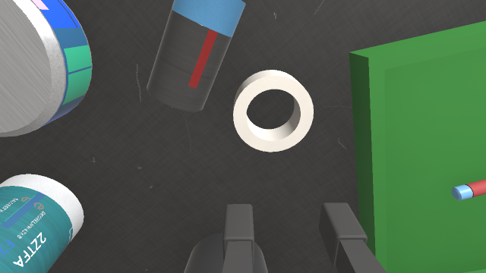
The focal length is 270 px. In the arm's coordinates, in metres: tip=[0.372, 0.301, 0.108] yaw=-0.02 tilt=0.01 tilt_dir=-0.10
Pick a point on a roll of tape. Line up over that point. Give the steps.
Roll of tape: at (283, 132)
Spot straight below the gripper: (262, 120)
Error right in the picture ~ 0.012 m
Error up in the picture ~ -0.004 m
Picture right, in the arm's axes = (cos(yaw), sin(yaw)) = (cos(-0.02), sin(-0.02)) = (1.000, -0.020)
Picture up, in the arm's axes = (-sin(yaw), cos(yaw)) = (0.020, 1.000)
Move = error right * picture right + error up * picture up = 0.012 * (1.000, -0.020) + (-0.004) * (0.020, 1.000) = (0.012, -0.004) m
New position = tip + move = (0.372, 0.301) + (0.012, -0.004) = (0.384, 0.297) m
Length of the move = sqrt(0.012**2 + (-0.004)**2) = 0.013 m
Lined up to begin with (within 0.02 m)? 0.013 < 0.02, so yes
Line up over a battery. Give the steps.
Battery: at (193, 51)
Spot straight below the gripper: (262, 120)
Error right in the picture ~ -0.037 m
Error up in the picture ~ 0.048 m
Picture right, in the arm's axes = (cos(yaw), sin(yaw)) = (cos(-0.02), sin(-0.02)) = (1.000, -0.020)
Picture up, in the arm's axes = (-sin(yaw), cos(yaw)) = (0.020, 1.000)
Move = error right * picture right + error up * picture up = -0.037 * (1.000, -0.020) + 0.048 * (0.020, 1.000) = (-0.036, 0.049) m
New position = tip + move = (0.372, 0.301) + (-0.036, 0.049) = (0.336, 0.350) m
Length of the move = sqrt((-0.036)**2 + 0.049**2) = 0.061 m
Lined up to begin with (within 0.02 m)? 0.061 >= 0.02, so no
